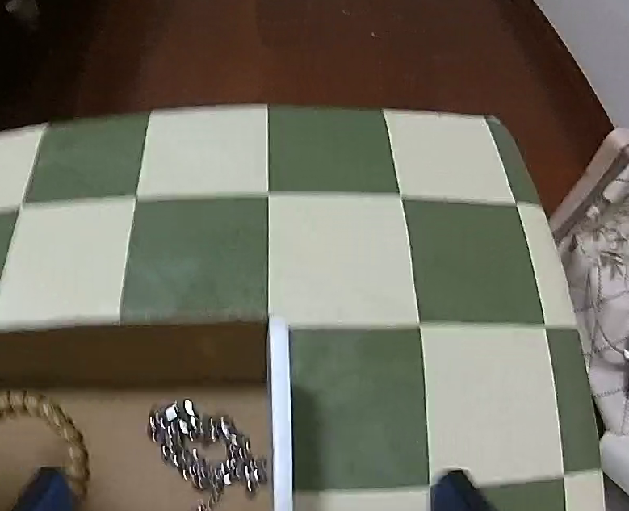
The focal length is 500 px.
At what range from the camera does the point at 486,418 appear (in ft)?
0.729

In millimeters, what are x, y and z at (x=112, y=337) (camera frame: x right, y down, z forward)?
(-73, 29, 169)

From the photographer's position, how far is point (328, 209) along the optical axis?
27.4 cm

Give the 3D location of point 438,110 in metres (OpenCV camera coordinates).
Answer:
(0.254, -0.300, 0.968)

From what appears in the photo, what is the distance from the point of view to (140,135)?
295 mm

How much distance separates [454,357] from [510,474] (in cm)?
6.4

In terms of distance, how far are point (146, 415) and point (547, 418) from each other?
0.646 feet

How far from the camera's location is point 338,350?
0.234 meters

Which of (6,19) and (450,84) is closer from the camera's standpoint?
(450,84)

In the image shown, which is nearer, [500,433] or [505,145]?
[500,433]

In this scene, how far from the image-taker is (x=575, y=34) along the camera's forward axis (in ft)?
3.248

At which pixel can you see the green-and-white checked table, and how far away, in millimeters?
[336, 243], 264 millimeters

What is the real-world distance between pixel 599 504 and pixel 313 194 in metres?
0.229

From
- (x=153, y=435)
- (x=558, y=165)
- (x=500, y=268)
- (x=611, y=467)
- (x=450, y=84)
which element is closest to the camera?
(x=153, y=435)

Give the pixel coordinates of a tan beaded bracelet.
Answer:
(17, 445)

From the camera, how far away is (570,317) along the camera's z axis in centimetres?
25.4

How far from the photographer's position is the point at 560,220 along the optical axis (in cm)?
62.6

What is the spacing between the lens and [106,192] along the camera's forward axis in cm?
27.2

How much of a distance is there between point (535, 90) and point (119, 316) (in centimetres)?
111.8

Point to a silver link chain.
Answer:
(211, 449)
